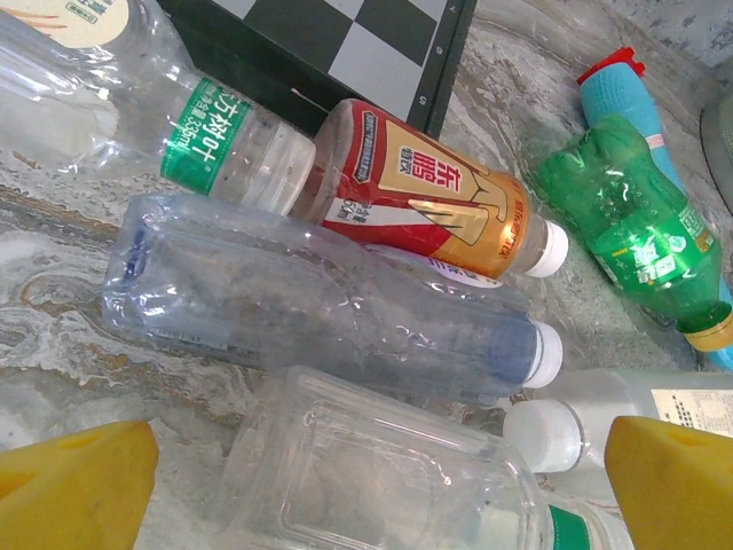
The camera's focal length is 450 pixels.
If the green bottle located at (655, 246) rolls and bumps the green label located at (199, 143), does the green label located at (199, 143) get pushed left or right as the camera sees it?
Left.
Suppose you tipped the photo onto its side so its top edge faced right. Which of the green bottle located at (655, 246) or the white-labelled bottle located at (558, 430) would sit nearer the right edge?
The green bottle.
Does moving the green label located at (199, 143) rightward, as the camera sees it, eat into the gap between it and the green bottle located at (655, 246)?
Yes.
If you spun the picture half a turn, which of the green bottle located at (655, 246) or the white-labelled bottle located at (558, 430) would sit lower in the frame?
The green bottle.
